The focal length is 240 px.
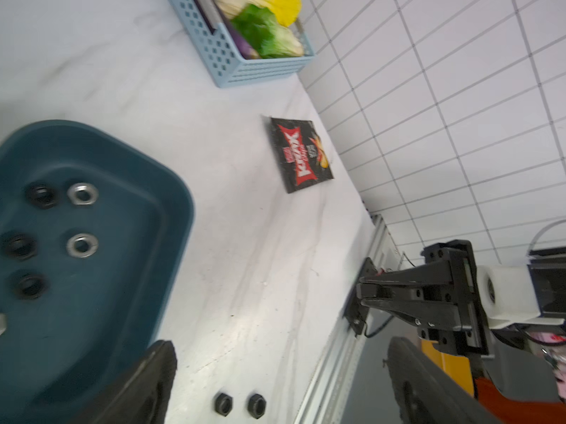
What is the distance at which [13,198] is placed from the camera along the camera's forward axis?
8.51 inches

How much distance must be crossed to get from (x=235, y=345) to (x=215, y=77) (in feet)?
1.407

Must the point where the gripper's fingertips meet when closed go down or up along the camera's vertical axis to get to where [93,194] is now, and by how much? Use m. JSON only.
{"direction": "up", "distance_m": 0.069}

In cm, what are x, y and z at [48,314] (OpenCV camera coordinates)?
(-22.4, 9.2, 21.9)

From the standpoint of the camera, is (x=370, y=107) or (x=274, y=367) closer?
(x=274, y=367)

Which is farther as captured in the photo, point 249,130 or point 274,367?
point 249,130

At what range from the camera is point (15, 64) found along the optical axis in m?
0.247

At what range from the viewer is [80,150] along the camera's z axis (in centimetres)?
24.7

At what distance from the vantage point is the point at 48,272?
22.5 cm

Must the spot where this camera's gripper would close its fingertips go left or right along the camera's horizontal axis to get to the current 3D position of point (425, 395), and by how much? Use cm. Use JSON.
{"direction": "right", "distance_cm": 4.5}

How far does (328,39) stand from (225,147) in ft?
1.522

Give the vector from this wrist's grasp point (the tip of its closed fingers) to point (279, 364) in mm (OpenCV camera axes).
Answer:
(-3, 185, 296)

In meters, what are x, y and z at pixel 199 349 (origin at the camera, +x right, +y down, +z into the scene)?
(-0.110, 0.171, 0.309)

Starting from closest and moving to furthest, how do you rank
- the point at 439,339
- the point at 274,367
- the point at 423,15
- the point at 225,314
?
the point at 439,339
the point at 225,314
the point at 274,367
the point at 423,15

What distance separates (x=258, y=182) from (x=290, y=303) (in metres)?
0.220

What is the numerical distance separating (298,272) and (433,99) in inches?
20.72

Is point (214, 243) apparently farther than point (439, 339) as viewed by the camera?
Yes

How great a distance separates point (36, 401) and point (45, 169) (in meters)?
0.203

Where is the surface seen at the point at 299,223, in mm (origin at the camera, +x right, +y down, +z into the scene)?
(34, 24, 511)

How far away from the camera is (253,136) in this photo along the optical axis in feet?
1.576

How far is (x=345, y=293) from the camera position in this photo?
56.9 cm

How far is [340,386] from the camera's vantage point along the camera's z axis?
0.479 m

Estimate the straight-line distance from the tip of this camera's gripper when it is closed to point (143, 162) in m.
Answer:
0.251

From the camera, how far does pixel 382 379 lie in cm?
58.9

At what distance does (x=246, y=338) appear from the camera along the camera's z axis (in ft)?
1.185

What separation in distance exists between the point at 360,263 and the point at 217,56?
0.557 metres

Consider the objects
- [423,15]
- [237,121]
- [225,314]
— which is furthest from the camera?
[423,15]
